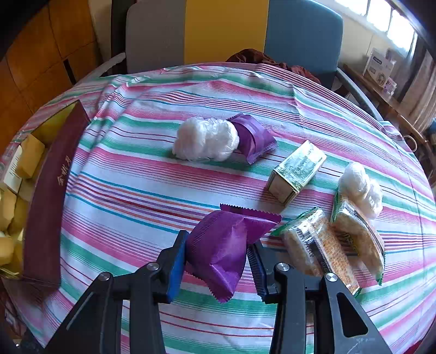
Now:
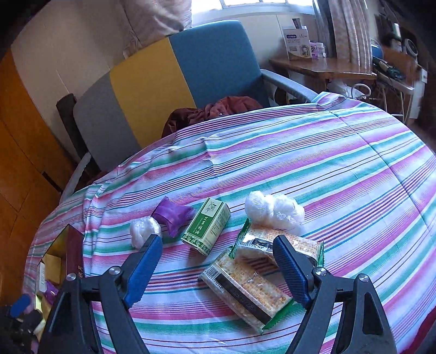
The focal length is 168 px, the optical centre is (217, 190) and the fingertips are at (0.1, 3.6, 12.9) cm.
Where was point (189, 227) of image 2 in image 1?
[285, 161]
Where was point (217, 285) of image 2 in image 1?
[307, 251]
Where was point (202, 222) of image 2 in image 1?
[303, 163]
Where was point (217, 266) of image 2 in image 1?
[310, 225]
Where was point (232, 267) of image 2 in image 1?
[325, 233]
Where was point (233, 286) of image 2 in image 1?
[324, 258]
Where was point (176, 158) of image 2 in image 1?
[257, 85]
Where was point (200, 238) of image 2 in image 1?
[301, 181]
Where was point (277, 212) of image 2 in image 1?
[369, 196]
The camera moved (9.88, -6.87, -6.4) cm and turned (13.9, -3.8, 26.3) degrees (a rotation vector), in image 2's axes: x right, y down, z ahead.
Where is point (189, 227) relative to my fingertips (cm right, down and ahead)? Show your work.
Match in image 1: (285, 161)
Lens distortion: small
Corrected for the turn = (285, 161) rotated by (-13.9, 3.8, -26.3) degrees = (285, 171)
Parallax in x = 285 - 189 = 96 px
Pixels from centre = 285 - 217 = 68 px
Depth = (focal length × move right - pixels from centre × move ahead) / parallax = (168 × 9.88 - 68 × (-6.4)) / 96 = (1659.84 - (-435.2)) / 96 = 2095.04 / 96 = 21.8 cm
Right of the camera ≈ -3.7 cm
Down from the camera ≈ 5.0 cm
Offset = (right, down, depth) - fingertips = (-3.7, 5.0, 21.8) - (0.1, 3.6, 12.9) = (-3.8, 1.4, 8.9) cm
Between the fingers? no
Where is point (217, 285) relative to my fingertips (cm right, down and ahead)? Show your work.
Match in image 1: (307, 251)
Lens distortion: too large to triangulate
Depth ≈ 16.2 cm
Right of the camera ≈ 0.0 cm
Down from the camera ≈ 10.4 cm
Offset = (right, down, depth) - fingertips = (0.0, 10.4, 16.2) - (0.1, 3.6, 12.9) = (-0.1, 6.8, 3.3) cm
Between the fingers? no
